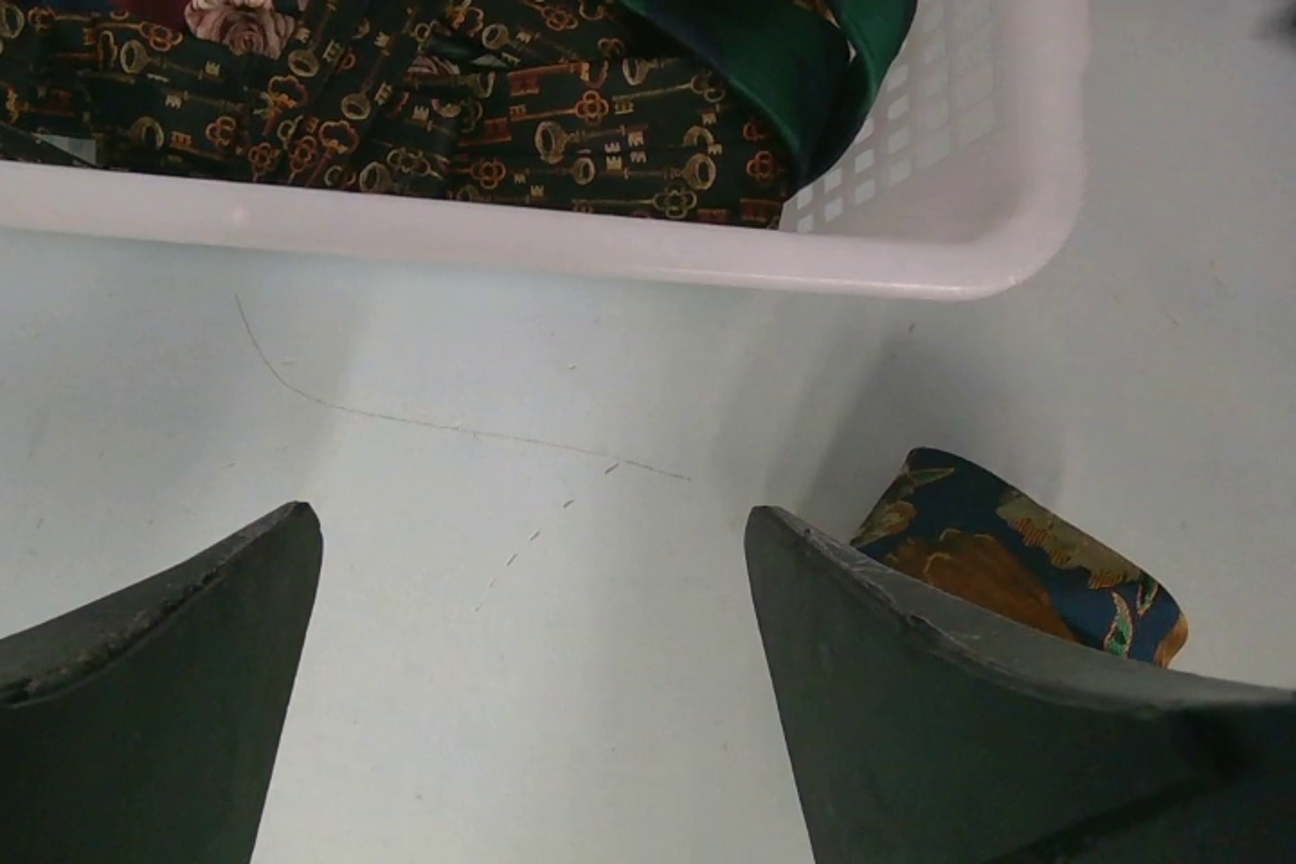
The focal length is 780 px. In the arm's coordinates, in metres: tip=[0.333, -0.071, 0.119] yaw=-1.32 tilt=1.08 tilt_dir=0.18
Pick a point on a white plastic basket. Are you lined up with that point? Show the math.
White plastic basket: at (938, 215)
Going straight down, the gripper lands at: (487, 551)
Error right in the image ≈ 0.115 m
Error up in the image ≈ 0.086 m
Image right, in the arm's axes = (cos(yaw), sin(yaw)) = (cos(-1.32), sin(-1.32)) = (0.248, -0.969)
Image up, in the arm's axes = (-sin(yaw), cos(yaw)) = (0.969, 0.248)
Move = error right × image right + error up × image up = 0.115 × (0.248, -0.969) + 0.086 × (0.969, 0.248) = (0.112, -0.090) m
Goal = tip + move = (0.333, -0.071) + (0.112, -0.090) = (0.445, -0.161) m
Length of the move = √(0.112² + (-0.090)²) = 0.144 m
Lined up (within 0.02 m)? 0.144 ≥ 0.02, so no
